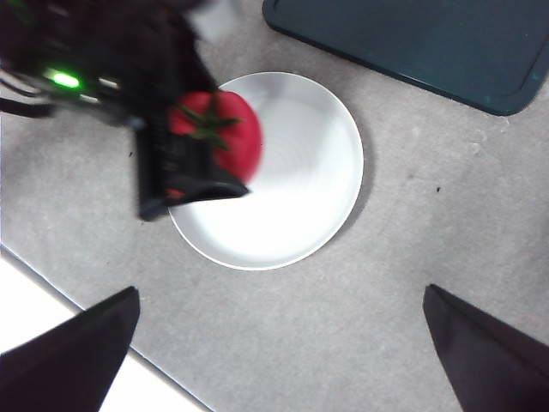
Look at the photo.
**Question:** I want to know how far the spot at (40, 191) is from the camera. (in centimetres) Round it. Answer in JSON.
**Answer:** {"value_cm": 42}

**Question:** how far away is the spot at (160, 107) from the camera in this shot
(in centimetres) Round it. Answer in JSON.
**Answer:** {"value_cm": 21}

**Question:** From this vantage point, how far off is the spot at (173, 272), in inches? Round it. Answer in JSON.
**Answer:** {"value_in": 14}

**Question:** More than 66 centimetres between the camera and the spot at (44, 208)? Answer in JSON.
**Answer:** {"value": false}

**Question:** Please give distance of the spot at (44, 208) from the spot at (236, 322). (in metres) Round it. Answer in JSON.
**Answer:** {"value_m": 0.25}

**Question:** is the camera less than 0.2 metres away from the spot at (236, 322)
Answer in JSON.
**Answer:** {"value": false}

